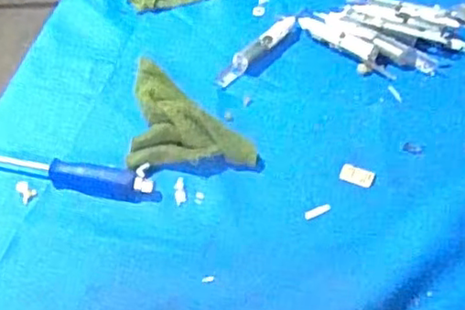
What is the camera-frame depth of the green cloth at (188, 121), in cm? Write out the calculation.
Edges: (126, 158), (259, 158)
Physical size across the line of sight ~ 12.1 cm
Size in pixels = 259 - 126 = 133 px
Focal length ~ 630 px
Distance from the camera = focal length * physical size / size in pixels = 630 * 12.1 / 133 = 57.3 cm
